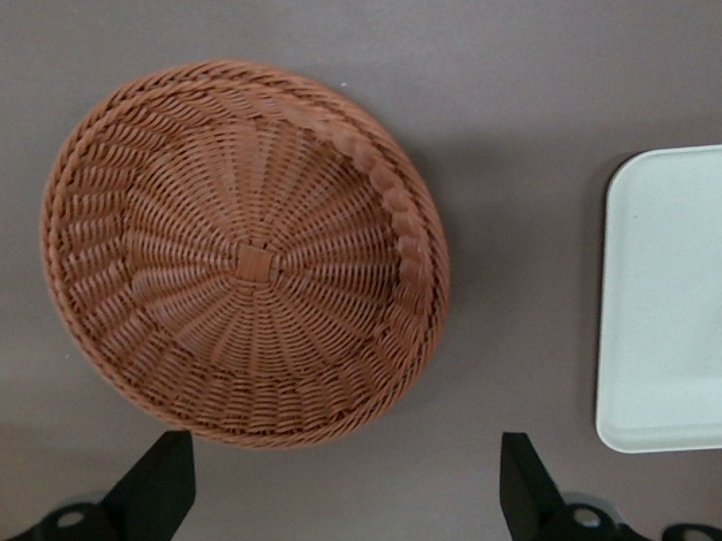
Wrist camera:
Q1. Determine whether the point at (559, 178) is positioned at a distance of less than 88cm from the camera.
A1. yes

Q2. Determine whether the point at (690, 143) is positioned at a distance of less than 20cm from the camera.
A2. no

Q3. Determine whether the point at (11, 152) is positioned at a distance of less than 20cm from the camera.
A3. no

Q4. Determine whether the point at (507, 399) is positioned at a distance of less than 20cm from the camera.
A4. no

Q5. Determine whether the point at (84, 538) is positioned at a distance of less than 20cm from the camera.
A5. yes

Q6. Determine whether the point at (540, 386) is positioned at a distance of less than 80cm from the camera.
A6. yes

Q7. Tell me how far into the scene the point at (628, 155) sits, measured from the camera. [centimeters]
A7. 37.3cm

